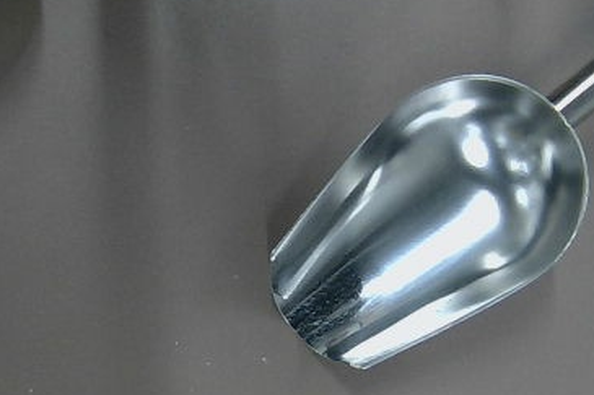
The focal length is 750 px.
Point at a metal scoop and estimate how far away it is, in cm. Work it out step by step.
Pixel: (440, 225)
Edges: (454, 78), (581, 220)
Span in the image = sqrt((581 - 454)^2 + (220 - 78)^2) = 191 px
Real span: about 8.1 cm
Depth = focal length * real span / span in the image = 750 * 8.1 / 191 = 31.8 cm
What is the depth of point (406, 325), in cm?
34.3
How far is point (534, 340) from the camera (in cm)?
36.0
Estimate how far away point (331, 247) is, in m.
0.345
